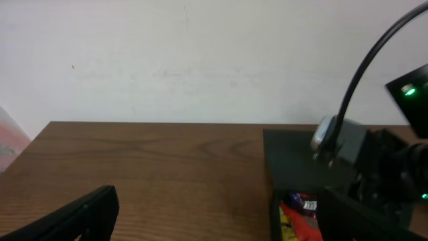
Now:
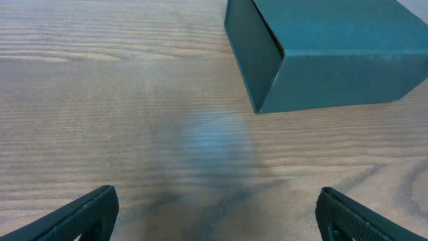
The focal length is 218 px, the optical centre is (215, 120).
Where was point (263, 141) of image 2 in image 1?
out of view
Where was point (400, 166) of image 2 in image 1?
out of view
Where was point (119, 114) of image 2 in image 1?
out of view
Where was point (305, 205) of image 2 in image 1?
out of view
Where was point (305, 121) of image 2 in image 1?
out of view
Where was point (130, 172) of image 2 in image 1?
out of view
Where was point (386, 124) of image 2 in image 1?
out of view
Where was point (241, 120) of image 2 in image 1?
out of view
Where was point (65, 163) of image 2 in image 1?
out of view
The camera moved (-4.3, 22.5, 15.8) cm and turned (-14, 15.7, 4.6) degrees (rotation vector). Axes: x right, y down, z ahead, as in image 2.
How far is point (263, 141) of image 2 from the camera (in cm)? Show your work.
Same point in image 1: out of view, so can't triangulate
Estimated depth: about 23.6 cm
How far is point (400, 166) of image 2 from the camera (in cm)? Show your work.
Same point in image 1: out of view, so can't triangulate
Estimated depth: about 23.9 cm
